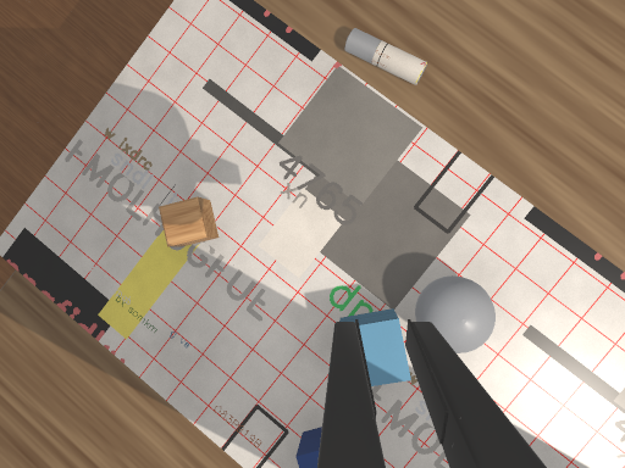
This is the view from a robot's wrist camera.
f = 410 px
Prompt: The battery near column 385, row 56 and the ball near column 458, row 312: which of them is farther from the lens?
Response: Of the battery near column 385, row 56 and the ball near column 458, row 312, the one with the larger depth is the battery.

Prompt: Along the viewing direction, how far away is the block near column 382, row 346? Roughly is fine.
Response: The distance between the lens and the block near column 382, row 346 is 9 inches.

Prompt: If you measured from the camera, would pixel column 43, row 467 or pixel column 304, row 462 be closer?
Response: Of pixel column 43, row 467 and pixel column 304, row 462, the shallower in depth is pixel column 304, row 462.

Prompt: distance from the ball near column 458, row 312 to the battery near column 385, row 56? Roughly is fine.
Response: The distance separating the ball near column 458, row 312 and the battery near column 385, row 56 is roughly 6 inches.

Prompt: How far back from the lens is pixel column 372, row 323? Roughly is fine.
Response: The scene depth at pixel column 372, row 323 is 9 inches.

